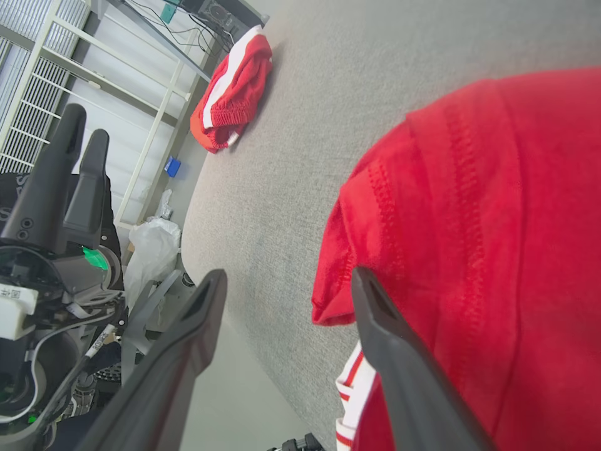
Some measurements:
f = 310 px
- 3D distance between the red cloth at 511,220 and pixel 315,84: 21.8 cm
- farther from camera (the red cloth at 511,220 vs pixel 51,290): Pixel 51,290
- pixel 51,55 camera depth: 187.7 cm
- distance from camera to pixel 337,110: 22.5 cm
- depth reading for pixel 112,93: 206.5 cm
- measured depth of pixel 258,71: 34.1 cm
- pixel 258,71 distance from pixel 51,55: 233.4 cm
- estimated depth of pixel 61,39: 188.7 cm
